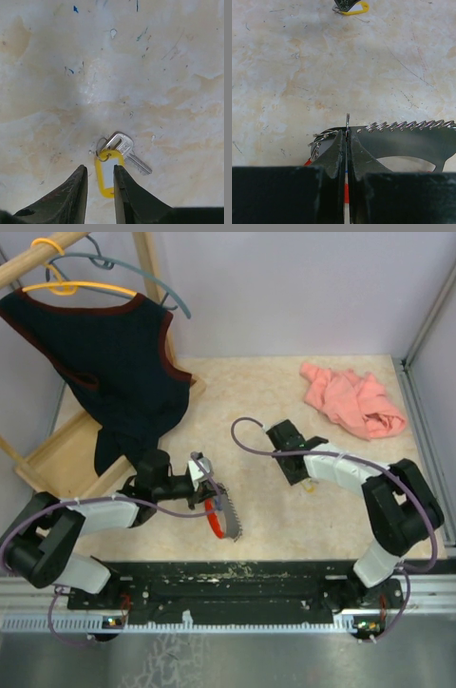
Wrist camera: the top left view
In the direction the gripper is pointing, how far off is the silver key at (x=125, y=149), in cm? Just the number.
2.7

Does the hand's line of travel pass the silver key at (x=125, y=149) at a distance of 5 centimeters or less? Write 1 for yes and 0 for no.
1

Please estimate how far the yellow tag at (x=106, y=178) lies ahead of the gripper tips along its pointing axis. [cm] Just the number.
1.2

